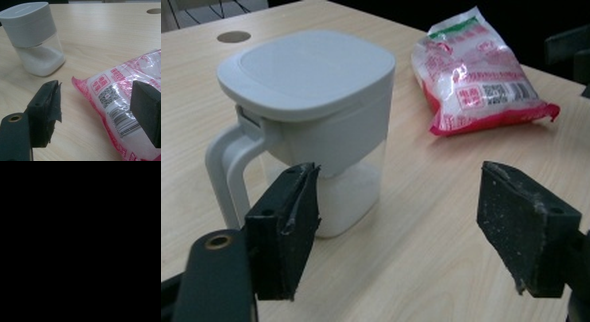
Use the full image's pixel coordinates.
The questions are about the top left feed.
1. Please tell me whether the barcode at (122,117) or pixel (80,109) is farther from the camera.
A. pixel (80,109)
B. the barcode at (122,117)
A
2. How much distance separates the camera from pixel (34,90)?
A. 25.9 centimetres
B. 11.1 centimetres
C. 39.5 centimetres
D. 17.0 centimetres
A
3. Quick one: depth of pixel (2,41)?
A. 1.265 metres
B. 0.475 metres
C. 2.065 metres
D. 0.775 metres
B
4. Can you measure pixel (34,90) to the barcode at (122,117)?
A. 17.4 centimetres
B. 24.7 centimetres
A
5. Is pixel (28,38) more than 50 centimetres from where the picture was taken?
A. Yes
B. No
B
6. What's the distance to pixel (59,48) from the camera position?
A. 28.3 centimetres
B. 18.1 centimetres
A
